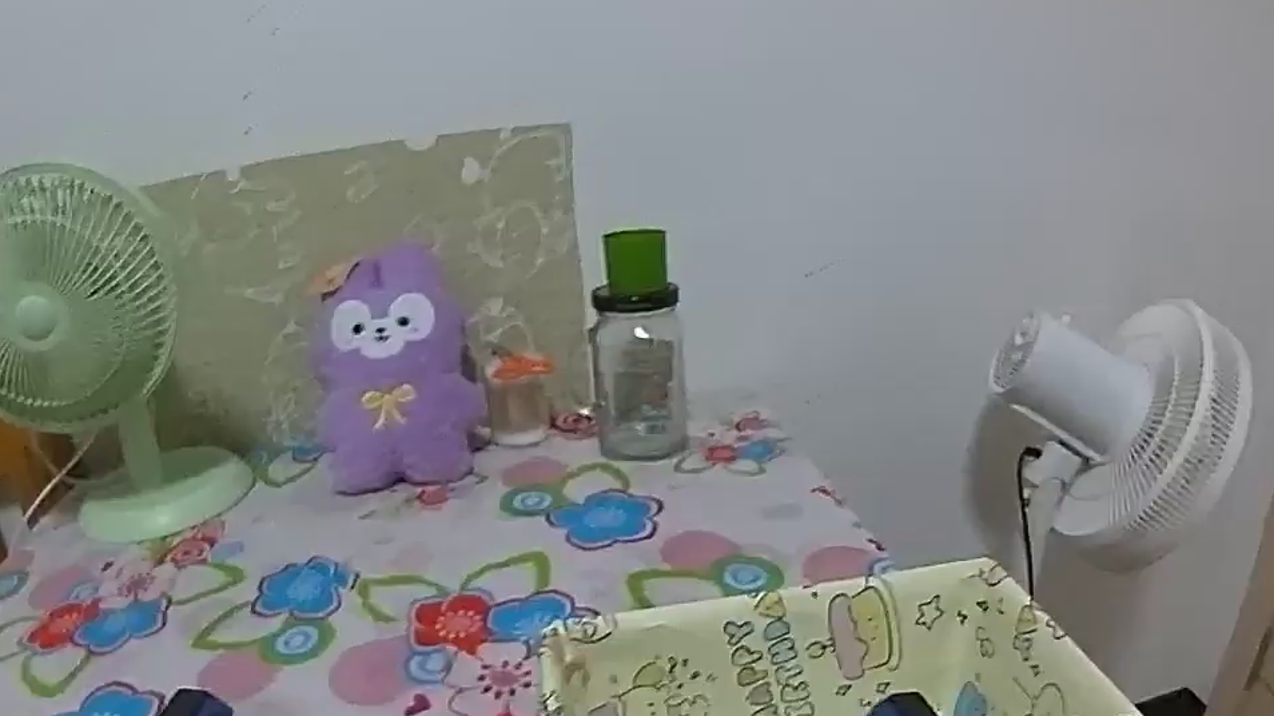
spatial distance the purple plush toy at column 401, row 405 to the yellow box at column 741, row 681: 42.3cm
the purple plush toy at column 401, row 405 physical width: 12.7cm
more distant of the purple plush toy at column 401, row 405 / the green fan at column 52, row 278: the purple plush toy
